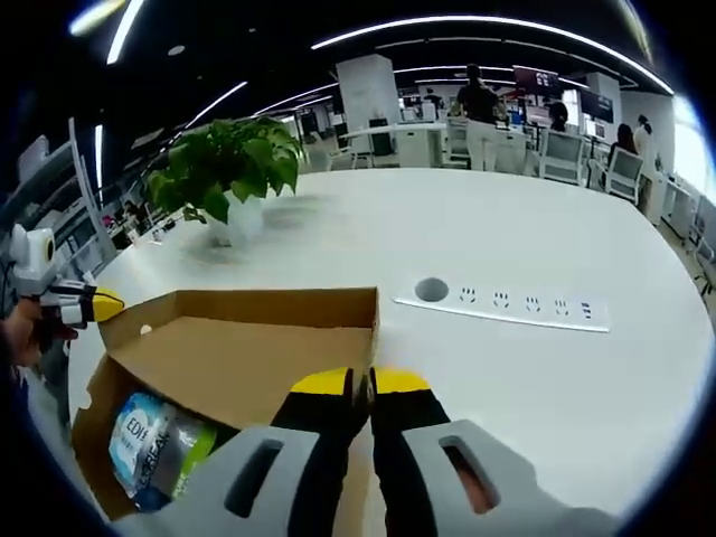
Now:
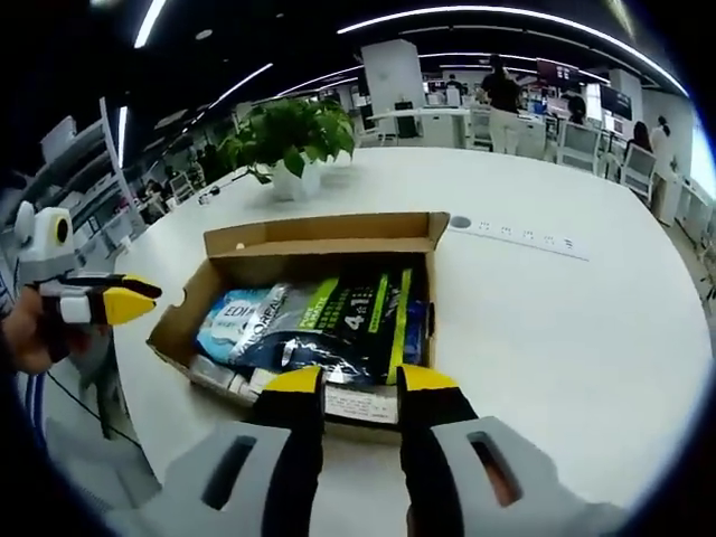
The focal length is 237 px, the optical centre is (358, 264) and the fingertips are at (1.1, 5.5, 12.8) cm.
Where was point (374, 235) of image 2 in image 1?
[298, 319]
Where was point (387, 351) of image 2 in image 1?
out of view
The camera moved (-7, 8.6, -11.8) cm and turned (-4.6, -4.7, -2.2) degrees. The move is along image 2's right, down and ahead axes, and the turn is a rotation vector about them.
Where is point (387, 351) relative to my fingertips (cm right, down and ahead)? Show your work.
Same point in image 1: out of view, so can't triangulate
Estimated depth: about 15.5 cm
Right of the camera: about 2.0 cm
Down from the camera: about 6.1 cm
From the fingertips = (right, down, depth) - fingertips = (2.0, 6.1, 15.5) - (1.1, 5.5, 12.8) = (0.9, 0.6, 2.7) cm
Would the fingertips close on that exact spot? no
